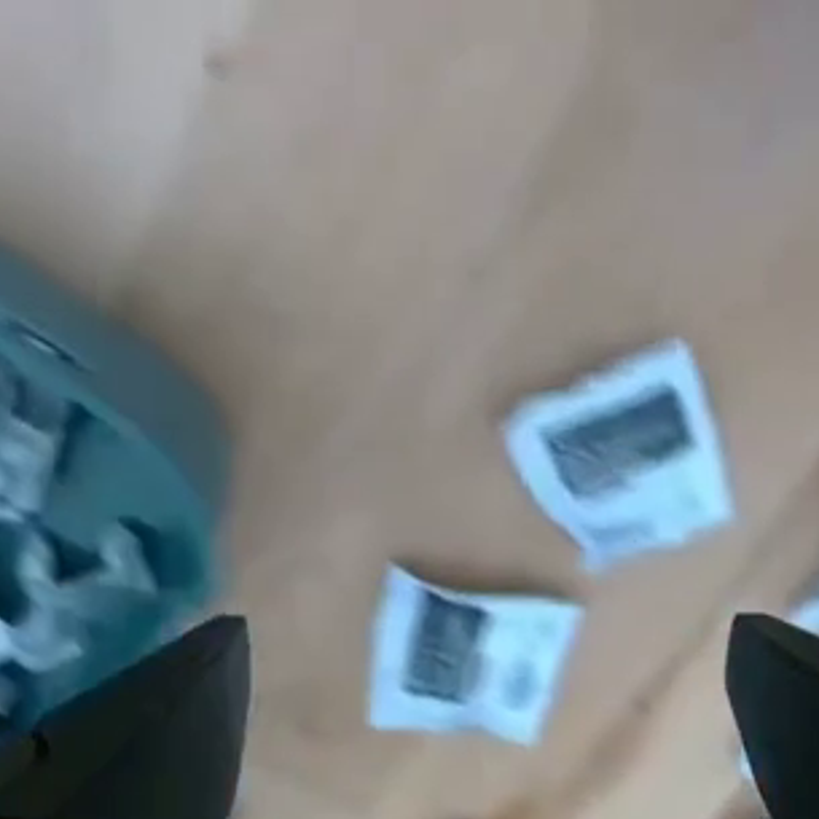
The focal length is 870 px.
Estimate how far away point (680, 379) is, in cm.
22.2
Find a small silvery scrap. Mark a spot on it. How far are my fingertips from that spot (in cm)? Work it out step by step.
Where the fingertips would meet: pixel (485, 645), depth ≈ 11.0 cm
Small silvery scrap: pixel (616, 439), depth ≈ 22.9 cm
Ahead = object depth - fingertip depth = 22.9 - 11.0 = 11.9 cm
Right of the fingertips ≈ 4.5 cm
Down from the fingertips ≈ -3.3 cm
Distance = √(ahead² + right² + down²) = √(11.9² + 4.5² + (-3.3)²) = 13.1 cm
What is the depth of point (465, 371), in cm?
22.8
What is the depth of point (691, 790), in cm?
26.8
